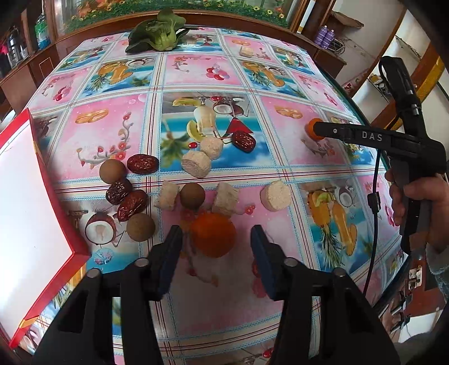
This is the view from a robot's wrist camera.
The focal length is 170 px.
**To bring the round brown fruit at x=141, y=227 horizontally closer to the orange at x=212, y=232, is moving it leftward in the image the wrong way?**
yes

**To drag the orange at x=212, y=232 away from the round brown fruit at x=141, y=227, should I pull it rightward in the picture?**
yes

